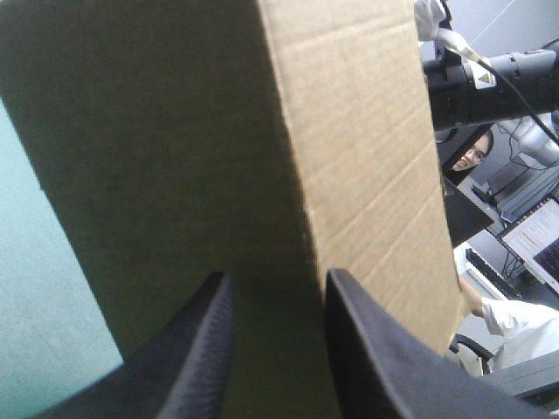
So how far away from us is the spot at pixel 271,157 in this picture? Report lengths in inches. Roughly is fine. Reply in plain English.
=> The camera is separated from the spot at pixel 271,157 by 4 in.
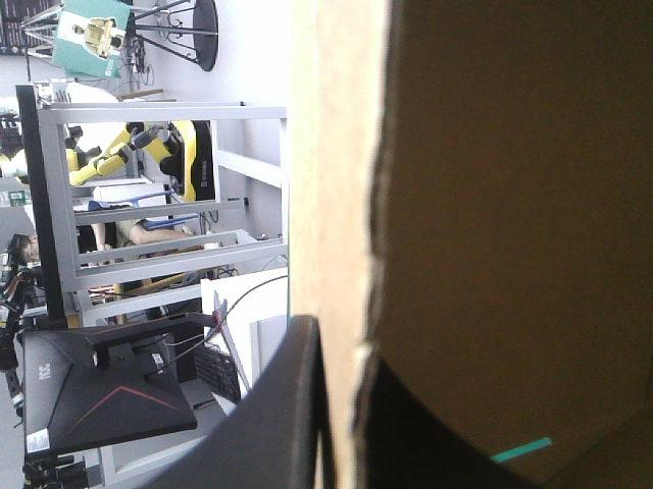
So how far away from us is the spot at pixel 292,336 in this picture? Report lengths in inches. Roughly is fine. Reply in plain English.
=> The camera is separated from the spot at pixel 292,336 by 4 in.
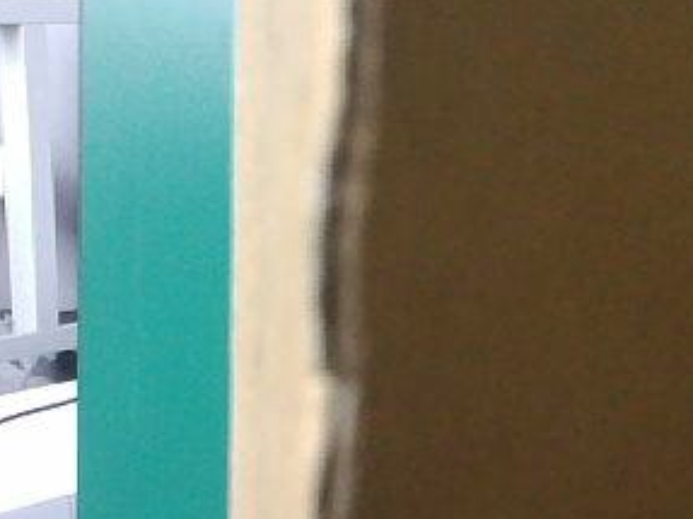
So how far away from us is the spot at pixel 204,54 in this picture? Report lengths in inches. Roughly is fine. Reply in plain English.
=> The camera is separated from the spot at pixel 204,54 by 18 in.
